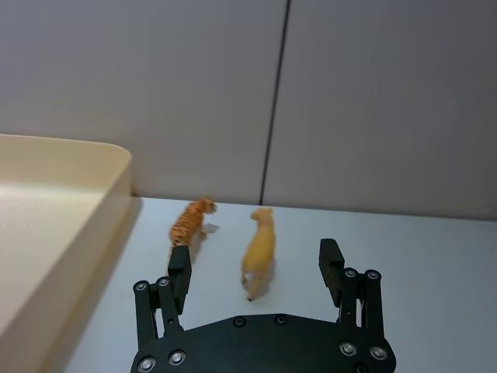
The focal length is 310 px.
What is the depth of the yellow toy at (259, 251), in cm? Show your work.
Real size ≈ 10.3 cm
Endpoints: (250, 300), (268, 207)
Size in the image = √((268 − 250)² + (300 − 207)²) = 95 px
Depth = focal length × real size / size in the image = 310 × 10.3 / 95 = 33.6 cm
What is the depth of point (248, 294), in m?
0.34
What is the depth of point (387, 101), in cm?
42.3
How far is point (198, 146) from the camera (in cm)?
44.5
